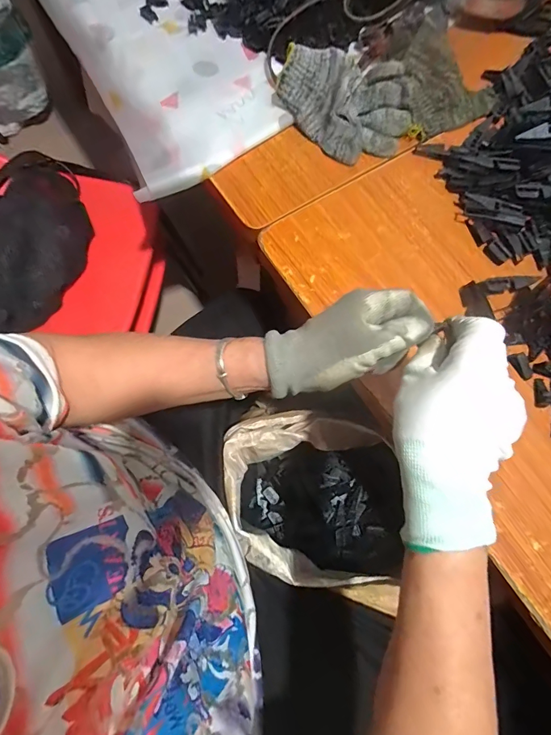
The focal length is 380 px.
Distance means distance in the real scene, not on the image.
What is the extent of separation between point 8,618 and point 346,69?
58.5 centimetres

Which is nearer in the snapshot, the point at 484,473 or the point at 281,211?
the point at 484,473

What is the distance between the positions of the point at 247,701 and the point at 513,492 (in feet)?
0.964

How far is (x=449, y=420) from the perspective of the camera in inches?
9.68

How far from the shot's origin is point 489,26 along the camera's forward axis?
0.544 meters

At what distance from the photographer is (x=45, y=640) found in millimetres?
188

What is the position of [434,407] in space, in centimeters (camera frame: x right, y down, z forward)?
(10.4, 2.6, 24.7)

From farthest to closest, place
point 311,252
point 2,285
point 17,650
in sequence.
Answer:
point 2,285, point 311,252, point 17,650

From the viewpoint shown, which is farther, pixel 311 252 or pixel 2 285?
pixel 2 285

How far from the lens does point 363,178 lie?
46.1 cm

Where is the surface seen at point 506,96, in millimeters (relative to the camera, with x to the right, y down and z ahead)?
(301, -352, 492)

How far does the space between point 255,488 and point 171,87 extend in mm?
581

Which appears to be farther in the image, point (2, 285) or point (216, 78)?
point (2, 285)

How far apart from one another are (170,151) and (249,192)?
0.118 m

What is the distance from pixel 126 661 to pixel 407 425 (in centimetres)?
21.7

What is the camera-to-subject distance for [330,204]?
0.448 metres

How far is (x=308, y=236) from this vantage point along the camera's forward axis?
1.428 ft

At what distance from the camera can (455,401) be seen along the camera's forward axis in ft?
0.809

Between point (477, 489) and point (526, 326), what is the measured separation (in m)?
0.234

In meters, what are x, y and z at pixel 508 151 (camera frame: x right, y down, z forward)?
(0.271, -0.250, 0.440)

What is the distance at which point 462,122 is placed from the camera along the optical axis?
0.486 m

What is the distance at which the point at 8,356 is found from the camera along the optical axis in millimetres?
258

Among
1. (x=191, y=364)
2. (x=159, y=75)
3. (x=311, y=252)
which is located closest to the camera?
(x=191, y=364)
